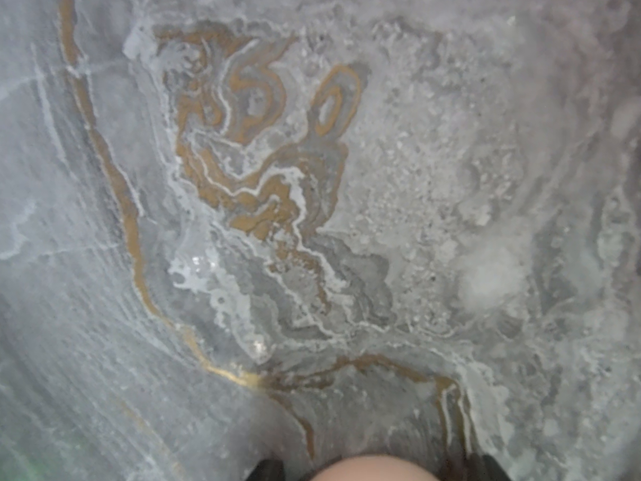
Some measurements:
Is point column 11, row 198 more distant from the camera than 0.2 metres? no
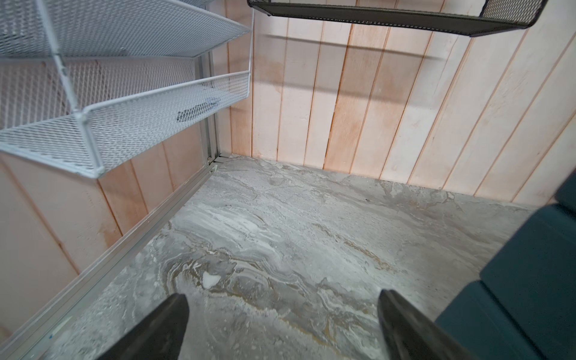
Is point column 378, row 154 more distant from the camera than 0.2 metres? yes
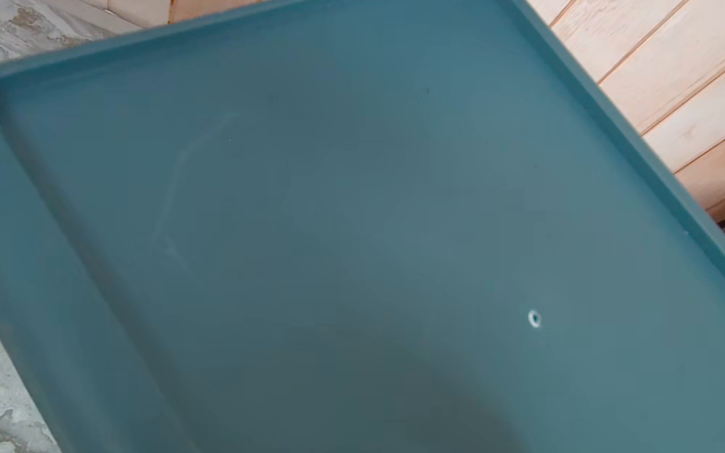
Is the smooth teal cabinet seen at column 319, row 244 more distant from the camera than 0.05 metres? yes
